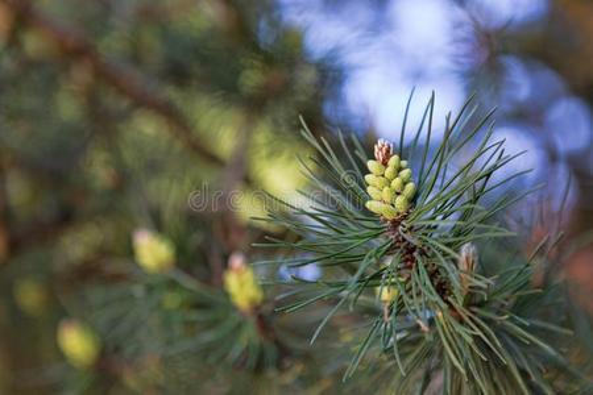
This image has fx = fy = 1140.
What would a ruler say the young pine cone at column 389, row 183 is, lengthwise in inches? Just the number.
1.1
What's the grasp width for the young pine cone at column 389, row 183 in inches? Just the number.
0.7
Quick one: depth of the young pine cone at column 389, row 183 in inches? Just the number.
16.6
